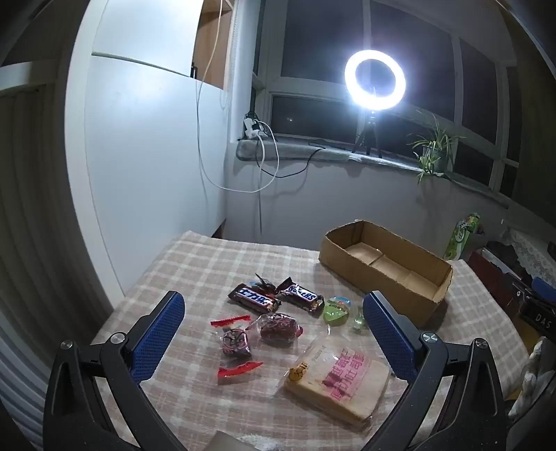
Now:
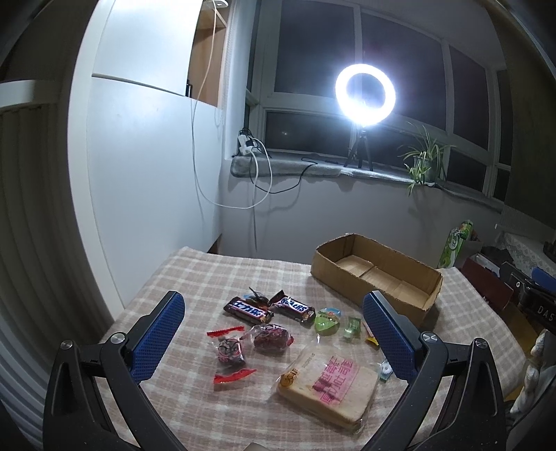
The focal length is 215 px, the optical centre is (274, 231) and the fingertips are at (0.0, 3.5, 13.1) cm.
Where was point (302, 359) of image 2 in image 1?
[312, 352]
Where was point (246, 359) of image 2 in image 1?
[252, 350]
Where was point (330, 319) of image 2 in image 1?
[340, 308]
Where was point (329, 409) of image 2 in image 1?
[339, 405]
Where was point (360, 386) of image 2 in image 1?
[371, 380]
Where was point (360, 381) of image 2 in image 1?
[371, 375]
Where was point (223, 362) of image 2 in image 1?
[227, 353]
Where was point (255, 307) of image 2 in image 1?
[261, 295]
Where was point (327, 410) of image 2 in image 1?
[337, 406]
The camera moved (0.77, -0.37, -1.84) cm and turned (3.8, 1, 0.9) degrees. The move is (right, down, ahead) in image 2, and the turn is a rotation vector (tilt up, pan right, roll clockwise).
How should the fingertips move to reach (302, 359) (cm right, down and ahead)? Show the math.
Same point in image 1: (312, 352)
Lens distortion: too large to triangulate
Depth by eye: about 21.4 cm
Right of the camera: about 3.3 cm
Down from the camera: about 14.9 cm
Offset = (right, down, depth) - fingertips = (3.3, 14.9, 21.4) - (0.0, 3.5, 13.1) = (3.3, 11.4, 8.3) cm
Between the fingers? no
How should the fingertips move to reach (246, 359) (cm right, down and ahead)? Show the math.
Same point in image 1: (252, 350)
Lens distortion: too large to triangulate
Depth by eye: about 25.2 cm
Right of the camera: about -3.8 cm
Down from the camera: about 17.4 cm
Offset = (right, down, depth) - fingertips = (-3.8, 17.4, 25.2) - (0.0, 3.5, 13.1) = (-3.8, 13.9, 12.1) cm
Between the fingers? no
